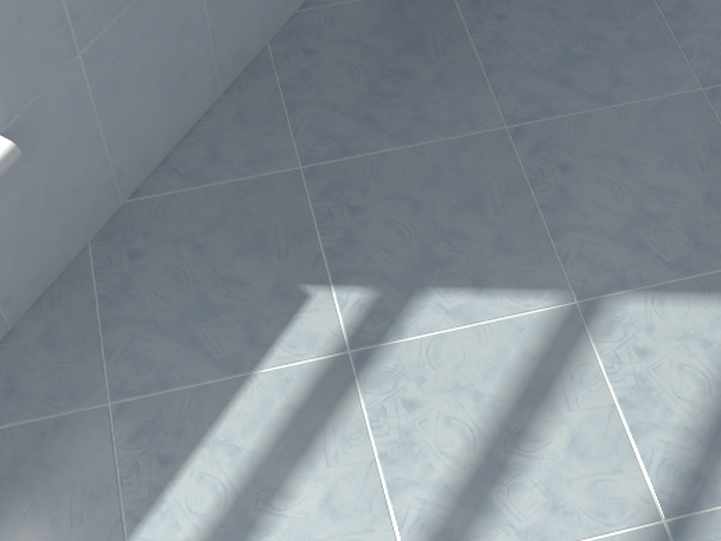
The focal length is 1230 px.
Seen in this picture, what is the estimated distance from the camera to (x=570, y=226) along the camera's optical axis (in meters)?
1.83

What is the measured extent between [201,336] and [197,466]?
0.20 meters

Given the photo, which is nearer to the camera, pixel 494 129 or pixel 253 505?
pixel 253 505

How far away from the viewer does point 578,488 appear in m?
1.61

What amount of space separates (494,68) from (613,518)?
2.54 ft

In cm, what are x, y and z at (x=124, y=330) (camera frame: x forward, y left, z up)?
(175, 33, -8)

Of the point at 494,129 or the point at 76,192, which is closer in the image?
the point at 76,192

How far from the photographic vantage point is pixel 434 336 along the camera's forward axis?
173 centimetres

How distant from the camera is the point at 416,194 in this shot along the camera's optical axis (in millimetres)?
1867

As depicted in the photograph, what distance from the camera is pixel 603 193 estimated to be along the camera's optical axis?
186cm

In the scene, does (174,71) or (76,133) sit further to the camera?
(174,71)

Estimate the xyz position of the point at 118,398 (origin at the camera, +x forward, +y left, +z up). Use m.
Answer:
(1.69, 0.33, -0.17)

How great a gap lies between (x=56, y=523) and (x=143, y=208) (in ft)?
1.62

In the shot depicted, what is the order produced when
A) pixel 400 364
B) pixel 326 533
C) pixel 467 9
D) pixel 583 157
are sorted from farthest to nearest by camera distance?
pixel 467 9 → pixel 583 157 → pixel 400 364 → pixel 326 533

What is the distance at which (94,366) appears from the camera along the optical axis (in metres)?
1.72

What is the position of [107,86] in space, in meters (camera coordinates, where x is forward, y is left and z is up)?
(1.68, 0.35, 0.25)

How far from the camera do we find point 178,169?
1902 millimetres

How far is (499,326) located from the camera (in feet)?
5.71

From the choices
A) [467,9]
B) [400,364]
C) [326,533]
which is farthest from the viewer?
[467,9]

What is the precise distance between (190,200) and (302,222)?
0.18m

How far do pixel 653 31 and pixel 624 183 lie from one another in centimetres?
33

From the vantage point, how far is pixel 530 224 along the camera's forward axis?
184 centimetres

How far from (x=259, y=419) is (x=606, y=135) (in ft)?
2.34
